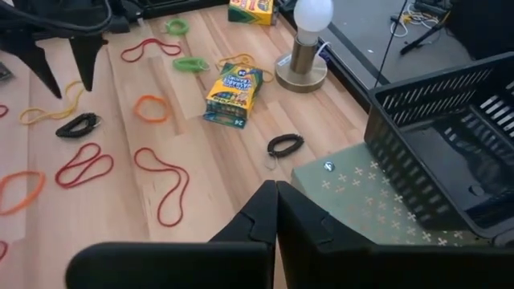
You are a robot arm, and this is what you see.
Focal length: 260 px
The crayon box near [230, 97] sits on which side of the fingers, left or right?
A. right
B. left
B

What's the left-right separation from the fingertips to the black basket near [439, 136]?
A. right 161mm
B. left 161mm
A

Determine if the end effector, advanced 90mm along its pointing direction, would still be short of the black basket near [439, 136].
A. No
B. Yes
B

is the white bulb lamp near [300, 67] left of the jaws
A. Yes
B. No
B

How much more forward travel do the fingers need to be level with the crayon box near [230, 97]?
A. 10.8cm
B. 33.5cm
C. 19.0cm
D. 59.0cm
B

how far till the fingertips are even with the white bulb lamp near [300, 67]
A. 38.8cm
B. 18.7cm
A

